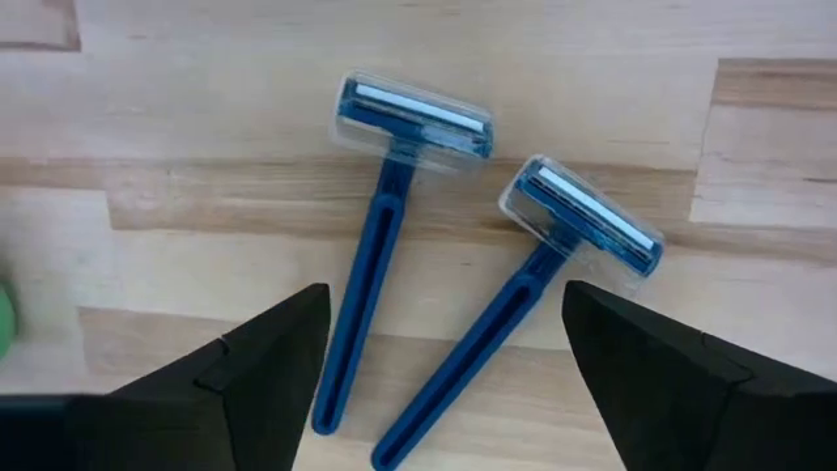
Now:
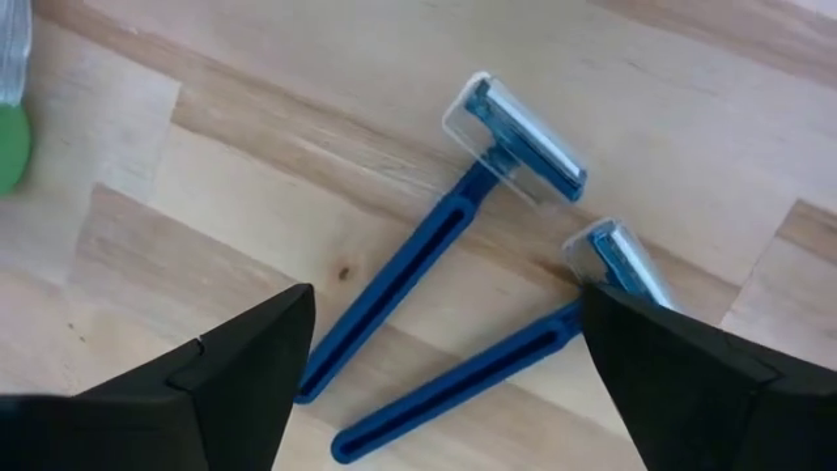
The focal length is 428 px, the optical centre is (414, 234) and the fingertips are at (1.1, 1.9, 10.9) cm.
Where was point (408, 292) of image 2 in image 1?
[377, 299]
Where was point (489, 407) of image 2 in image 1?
[498, 374]
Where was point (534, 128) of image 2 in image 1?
[418, 103]
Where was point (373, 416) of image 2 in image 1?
[397, 420]
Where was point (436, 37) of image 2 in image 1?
[294, 55]
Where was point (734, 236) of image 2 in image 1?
[667, 123]
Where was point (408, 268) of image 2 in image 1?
[367, 278]
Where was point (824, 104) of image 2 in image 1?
out of view
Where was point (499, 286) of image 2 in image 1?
[460, 260]
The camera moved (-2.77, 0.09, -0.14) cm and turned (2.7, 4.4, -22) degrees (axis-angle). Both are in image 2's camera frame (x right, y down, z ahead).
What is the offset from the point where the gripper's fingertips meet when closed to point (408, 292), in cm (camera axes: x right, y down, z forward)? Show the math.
Match in image 1: (377, 299)
Lens distortion: small
Corrected for the turn = (377, 299) rotated by (-2.7, -4.4, 22) degrees = (318, 295)
Parallax in x = 318 - 408 = -90 px
Pixels from centre = 318 - 414 = -96 px
Depth = (focal length * move right - pixels from centre * move ahead) / parallax = (428 * (-2.77) - (-96) * (-0.14)) / (-90) = (-1185.56 - 13.44) / (-90) = -1199 / (-90) = 13.3 cm
Right of the camera = (x - centre x) * depth / focal length = (408 - 414) * 13.3 / 428 = -0.2 cm
Down from the camera = (y - centre y) * depth / focal length = (292 - 234) * 13.3 / 428 = 1.8 cm
From the fingertips = (right, down, depth) - fingertips = (-0.2, 1.8, 13.3) - (1.1, 1.9, 10.9) = (-1.3, -0.1, 2.4) cm
Is that point where the fingertips would close? no
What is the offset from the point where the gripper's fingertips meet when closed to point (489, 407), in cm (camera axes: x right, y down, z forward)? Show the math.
Match in image 1: (498, 374)
Lens distortion: small
Corrected for the turn = (498, 374) rotated by (-2.7, -4.4, 22) degrees = (404, 411)
Parallax in x = 404 - 489 = -85 px
Pixels from centre = 404 - 414 = -10 px
Depth = (focal length * move right - pixels from centre * move ahead) / parallax = (428 * (-2.77) - (-10) * (-0.14)) / (-85) = (-1185.56 - 1.4) / (-85) = -1186.96 / (-85) = 14.0 cm
Right of the camera = (x - centre x) * depth / focal length = (489 - 414) * 14.0 / 428 = 2.5 cm
Down from the camera = (y - centre y) * depth / focal length = (407 - 234) * 14.0 / 428 = 5.7 cm
From the fingertips = (right, down, depth) - fingertips = (2.5, 5.7, 14.0) - (1.1, 1.9, 10.9) = (1.4, 3.8, 3.1) cm
Is that point where the fingertips would close? no
